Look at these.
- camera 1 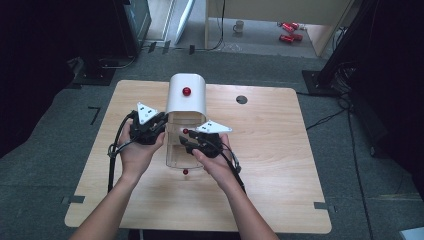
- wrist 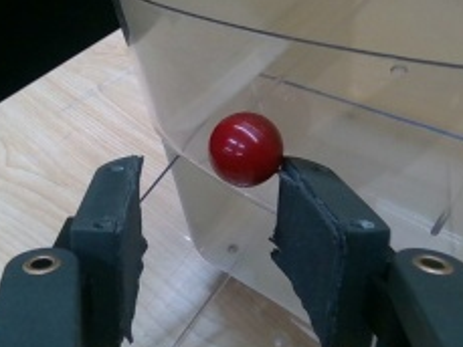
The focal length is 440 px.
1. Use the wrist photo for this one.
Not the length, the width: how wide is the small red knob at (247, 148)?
1.6 centimetres.
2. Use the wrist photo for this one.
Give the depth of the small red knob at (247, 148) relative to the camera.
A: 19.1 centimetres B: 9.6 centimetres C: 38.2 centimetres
B
